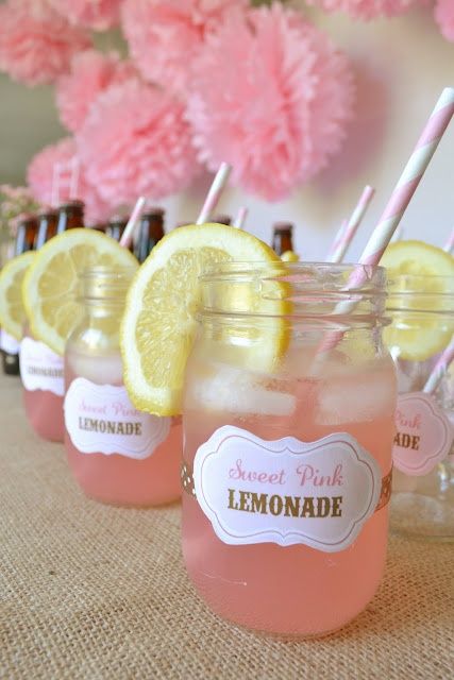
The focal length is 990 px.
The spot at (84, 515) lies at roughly 29 in from the camera.
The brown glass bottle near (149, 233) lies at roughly 41 in from the camera.
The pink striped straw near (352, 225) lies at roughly 28 in from the camera.
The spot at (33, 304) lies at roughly 33 in from the camera.
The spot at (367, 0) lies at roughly 35 in from the camera.
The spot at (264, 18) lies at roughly 39 in from the camera.
